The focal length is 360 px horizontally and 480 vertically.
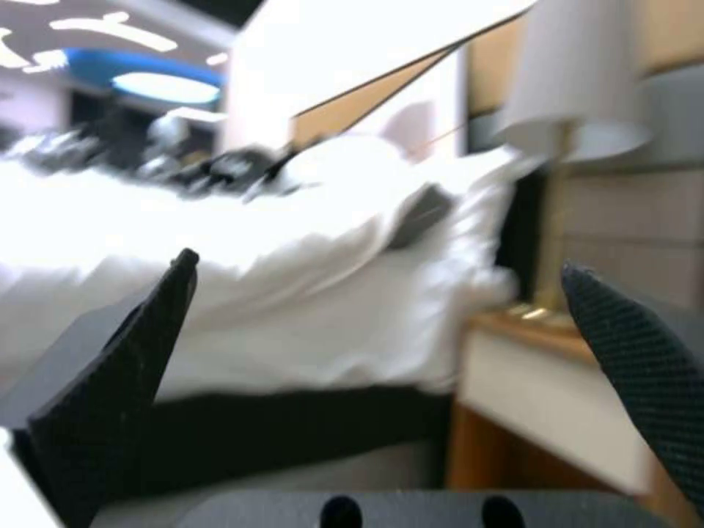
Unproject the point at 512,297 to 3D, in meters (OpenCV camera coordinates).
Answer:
(0.407, 0.064, 0.926)

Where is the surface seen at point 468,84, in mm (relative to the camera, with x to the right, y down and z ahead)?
(348, -411, 1090)

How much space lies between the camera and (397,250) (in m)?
0.770

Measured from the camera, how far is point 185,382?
1.668 ft

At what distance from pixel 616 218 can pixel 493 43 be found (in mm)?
500

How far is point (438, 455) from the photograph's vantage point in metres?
0.868

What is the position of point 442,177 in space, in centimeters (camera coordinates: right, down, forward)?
(25.0, -18.5, 102.4)

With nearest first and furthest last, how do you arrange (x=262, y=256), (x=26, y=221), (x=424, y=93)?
(x=26, y=221) → (x=262, y=256) → (x=424, y=93)

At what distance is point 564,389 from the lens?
63.1cm

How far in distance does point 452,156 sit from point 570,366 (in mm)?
633

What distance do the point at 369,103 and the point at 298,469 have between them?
124.7cm

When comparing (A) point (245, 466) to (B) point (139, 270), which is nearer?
(B) point (139, 270)

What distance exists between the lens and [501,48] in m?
1.015

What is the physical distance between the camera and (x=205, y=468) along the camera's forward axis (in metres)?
0.552

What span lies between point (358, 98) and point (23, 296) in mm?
1479

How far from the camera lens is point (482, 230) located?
90.0cm

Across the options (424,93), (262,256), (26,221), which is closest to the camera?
(26,221)

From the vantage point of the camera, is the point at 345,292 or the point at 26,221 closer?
the point at 26,221

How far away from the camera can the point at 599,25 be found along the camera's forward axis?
0.652 metres

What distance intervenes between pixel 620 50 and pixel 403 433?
0.696 m

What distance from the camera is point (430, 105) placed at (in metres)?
1.214

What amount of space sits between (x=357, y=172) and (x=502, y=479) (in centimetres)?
70.4

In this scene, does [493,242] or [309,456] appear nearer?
[309,456]
